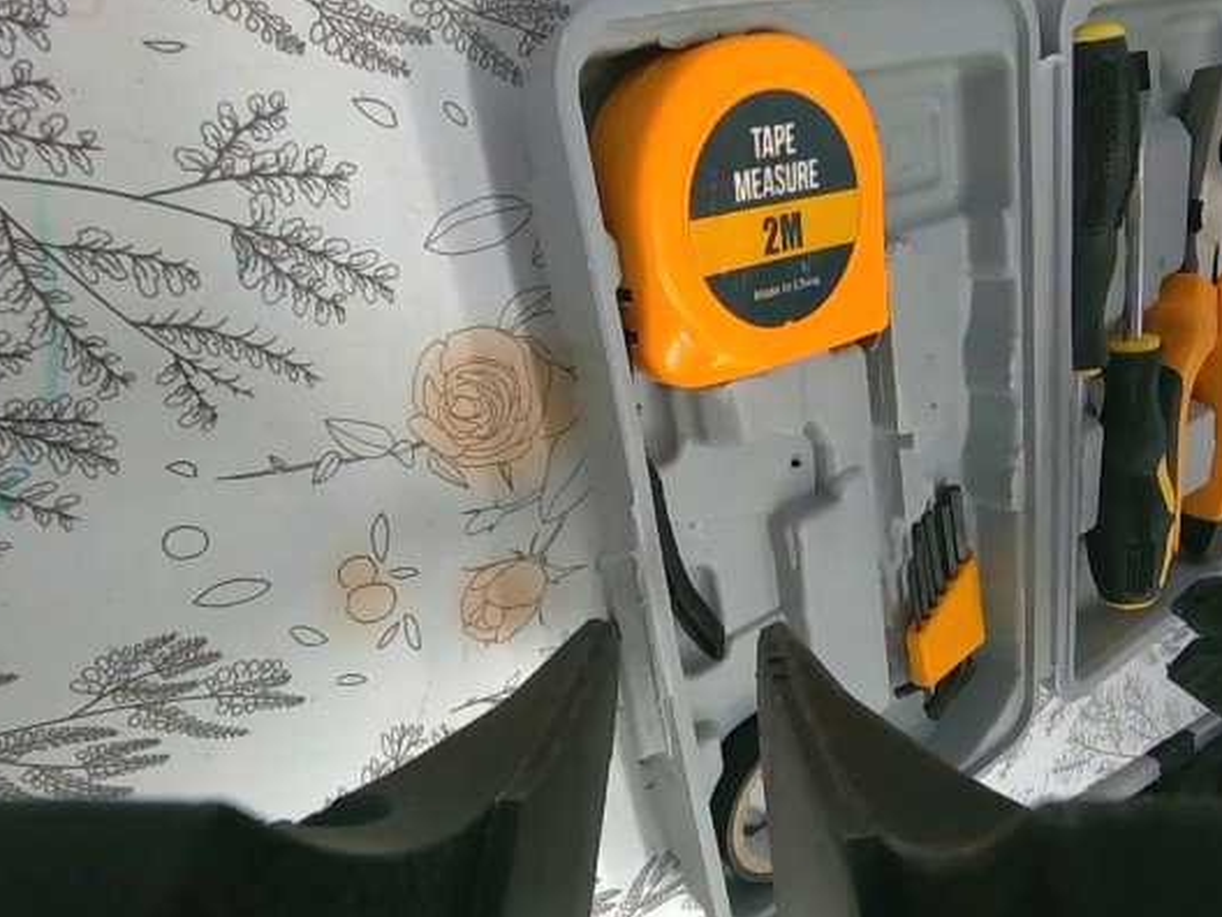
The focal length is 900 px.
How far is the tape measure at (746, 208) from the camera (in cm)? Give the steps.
Physical size ≈ 5.5 cm
Edges: (714, 42), (777, 365)
Size in the image = √((777 - 714)² + (365 - 42)²) = 329 px
Distance = focal length · physical size / size in the image = 900 · 5.5 / 329 = 15.0 cm
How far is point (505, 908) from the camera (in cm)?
6.6
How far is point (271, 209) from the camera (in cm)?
13.7
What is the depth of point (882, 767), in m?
0.086
